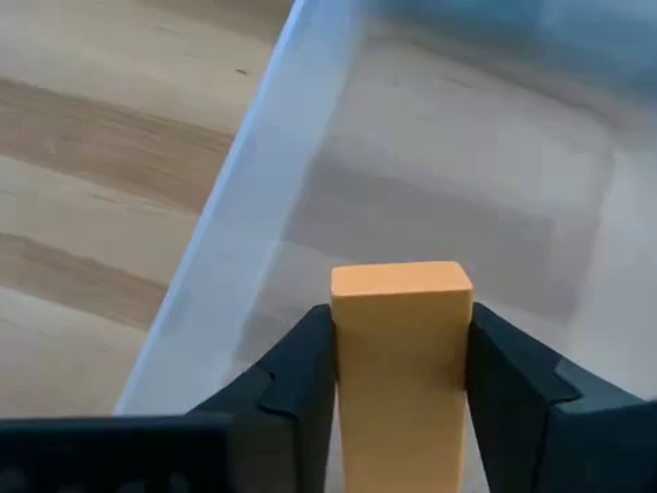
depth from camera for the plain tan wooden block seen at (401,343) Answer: Approx. 0.09 m
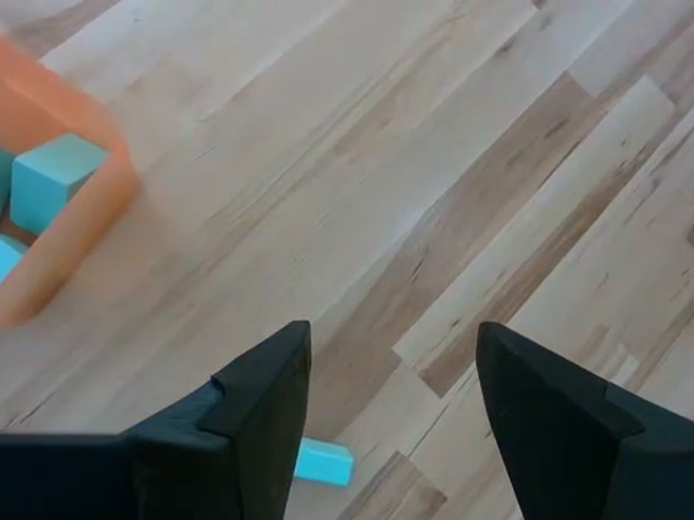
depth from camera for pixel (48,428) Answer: Approx. 0.25 m
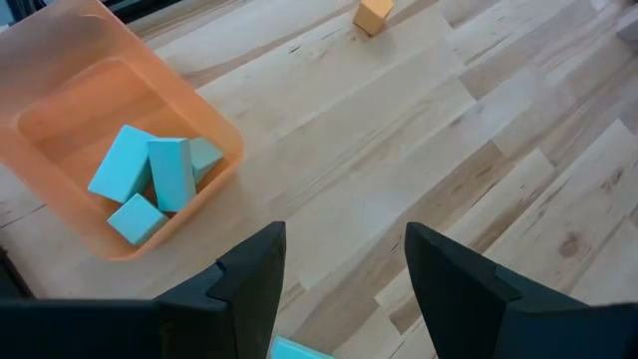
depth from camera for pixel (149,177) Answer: Approx. 0.28 m
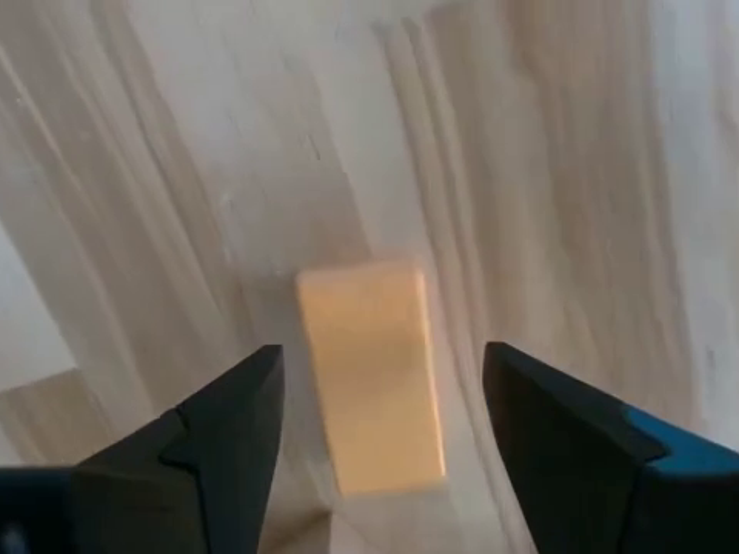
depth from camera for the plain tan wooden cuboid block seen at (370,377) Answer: Approx. 0.13 m
